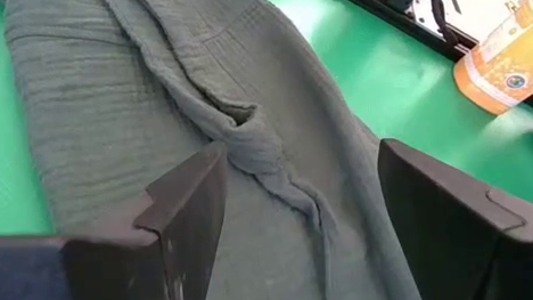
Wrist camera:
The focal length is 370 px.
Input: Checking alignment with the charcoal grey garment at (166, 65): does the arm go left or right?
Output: The answer is left.
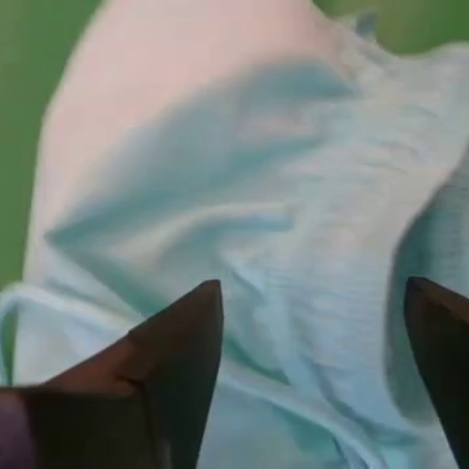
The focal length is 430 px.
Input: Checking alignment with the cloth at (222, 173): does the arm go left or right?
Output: The answer is left.
